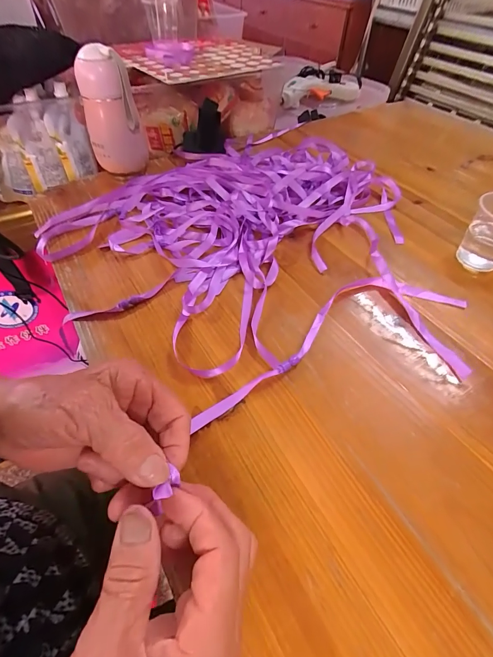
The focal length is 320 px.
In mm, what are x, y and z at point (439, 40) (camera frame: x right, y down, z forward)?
(807, -1204, 1343)

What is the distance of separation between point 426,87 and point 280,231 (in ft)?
5.20

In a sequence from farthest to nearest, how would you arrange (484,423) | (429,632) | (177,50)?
(177,50)
(484,423)
(429,632)

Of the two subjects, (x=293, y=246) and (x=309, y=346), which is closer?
(x=309, y=346)

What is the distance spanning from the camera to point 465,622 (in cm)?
18.2

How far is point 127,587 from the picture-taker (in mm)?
137

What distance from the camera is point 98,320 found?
331 millimetres

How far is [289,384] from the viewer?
0.28m

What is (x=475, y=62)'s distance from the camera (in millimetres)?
1325

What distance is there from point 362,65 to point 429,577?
7.487 ft

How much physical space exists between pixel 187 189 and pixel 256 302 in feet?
0.73

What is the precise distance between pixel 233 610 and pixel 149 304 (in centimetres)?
26.5

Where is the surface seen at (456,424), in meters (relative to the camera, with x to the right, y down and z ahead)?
(0.166, 0.075, 0.253)

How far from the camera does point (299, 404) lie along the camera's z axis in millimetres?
266

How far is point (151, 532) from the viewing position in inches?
6.01

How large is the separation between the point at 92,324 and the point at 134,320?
45 mm

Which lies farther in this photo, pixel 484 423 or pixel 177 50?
pixel 177 50

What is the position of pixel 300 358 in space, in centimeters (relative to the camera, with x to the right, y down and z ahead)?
(4.8, 2.7, 28.7)

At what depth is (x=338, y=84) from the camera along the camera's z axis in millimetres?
820

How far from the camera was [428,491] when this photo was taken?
0.22m

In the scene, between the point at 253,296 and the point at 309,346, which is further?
the point at 253,296

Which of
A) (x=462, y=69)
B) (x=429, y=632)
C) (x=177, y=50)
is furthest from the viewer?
(x=462, y=69)

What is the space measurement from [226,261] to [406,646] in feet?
1.08
